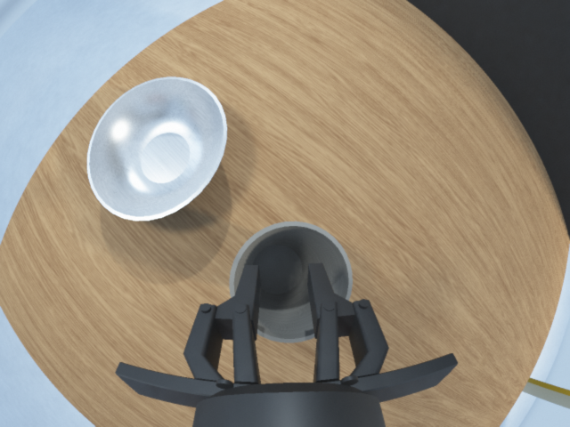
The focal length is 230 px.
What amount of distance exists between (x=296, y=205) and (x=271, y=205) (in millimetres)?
27

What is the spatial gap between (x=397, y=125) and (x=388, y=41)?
7.75 inches

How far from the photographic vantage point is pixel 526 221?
0.33 m

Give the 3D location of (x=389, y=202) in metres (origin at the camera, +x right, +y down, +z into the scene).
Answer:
(0.128, -0.014, 0.266)

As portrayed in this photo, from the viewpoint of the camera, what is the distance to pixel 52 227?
197 mm

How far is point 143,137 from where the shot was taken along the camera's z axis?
8.93 inches

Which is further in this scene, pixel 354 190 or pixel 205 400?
pixel 354 190

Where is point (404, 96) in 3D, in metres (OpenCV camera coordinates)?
(0.185, -0.181, 0.297)

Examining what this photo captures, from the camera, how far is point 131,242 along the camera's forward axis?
216 mm

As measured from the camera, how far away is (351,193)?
26.0 centimetres

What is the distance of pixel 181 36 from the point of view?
0.844 ft

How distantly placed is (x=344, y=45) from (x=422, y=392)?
1.833 feet

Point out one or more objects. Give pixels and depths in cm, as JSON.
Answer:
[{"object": "cup", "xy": [290, 276], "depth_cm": 23.4}, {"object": "bowl", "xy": [156, 148], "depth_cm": 22.9}]

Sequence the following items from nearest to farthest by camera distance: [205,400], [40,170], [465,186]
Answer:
[205,400] < [40,170] < [465,186]

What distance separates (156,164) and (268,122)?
0.14 meters

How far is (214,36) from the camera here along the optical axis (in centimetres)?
26.4

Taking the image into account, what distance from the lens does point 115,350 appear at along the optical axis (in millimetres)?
193

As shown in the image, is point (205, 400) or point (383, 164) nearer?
point (205, 400)
